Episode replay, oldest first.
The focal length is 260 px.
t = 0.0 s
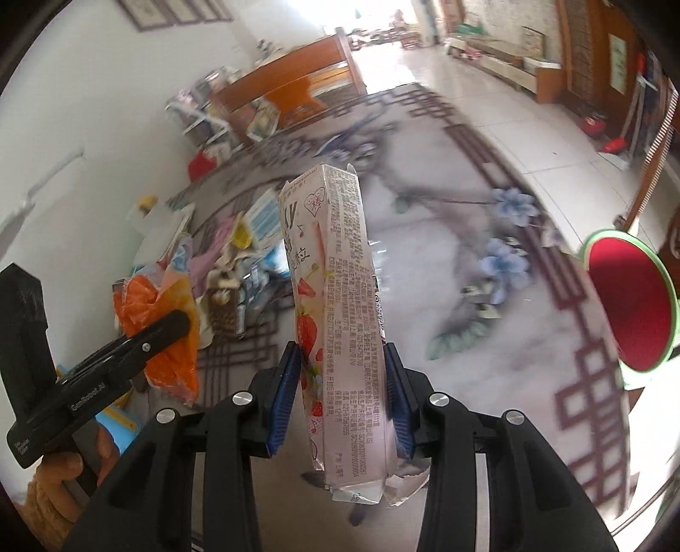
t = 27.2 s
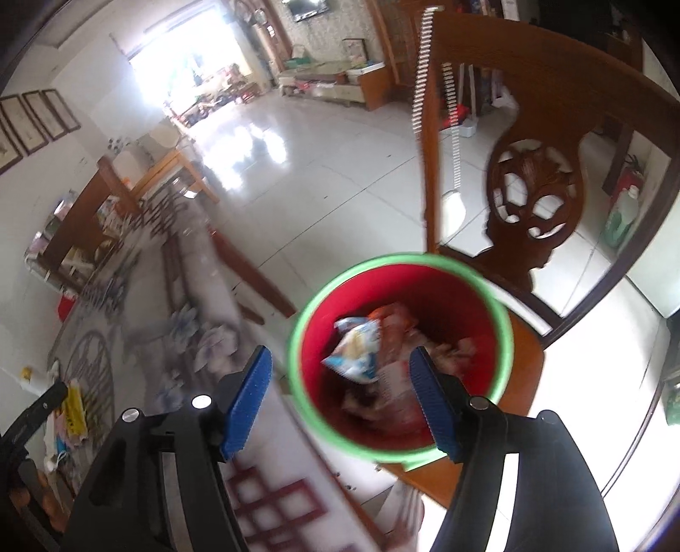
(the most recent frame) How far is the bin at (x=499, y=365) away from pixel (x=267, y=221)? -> 1503 mm
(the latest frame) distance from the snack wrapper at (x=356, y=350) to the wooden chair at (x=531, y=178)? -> 345 mm
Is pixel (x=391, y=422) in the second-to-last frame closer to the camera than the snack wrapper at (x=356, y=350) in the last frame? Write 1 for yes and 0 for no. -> 1
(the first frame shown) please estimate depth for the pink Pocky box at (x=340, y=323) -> 98 mm
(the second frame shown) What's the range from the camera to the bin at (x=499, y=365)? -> 221 mm
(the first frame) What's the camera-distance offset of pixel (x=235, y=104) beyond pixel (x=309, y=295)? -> 444 mm
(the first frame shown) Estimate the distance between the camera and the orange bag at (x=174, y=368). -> 141 mm
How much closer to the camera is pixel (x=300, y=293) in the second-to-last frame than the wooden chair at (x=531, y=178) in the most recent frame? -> 149 mm
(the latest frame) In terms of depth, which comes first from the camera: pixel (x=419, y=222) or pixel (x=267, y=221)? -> pixel (x=419, y=222)
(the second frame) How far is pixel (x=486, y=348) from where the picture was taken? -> 265 mm
